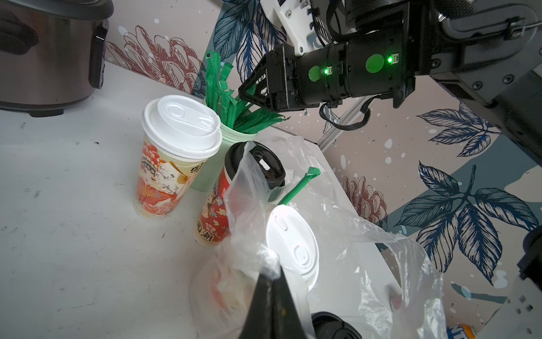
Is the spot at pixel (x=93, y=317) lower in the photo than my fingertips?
yes
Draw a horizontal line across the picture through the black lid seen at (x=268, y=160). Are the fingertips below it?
yes
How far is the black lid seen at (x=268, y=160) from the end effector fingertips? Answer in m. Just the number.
0.176
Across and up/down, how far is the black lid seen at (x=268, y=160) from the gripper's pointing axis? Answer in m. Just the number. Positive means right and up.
-0.002, -0.024
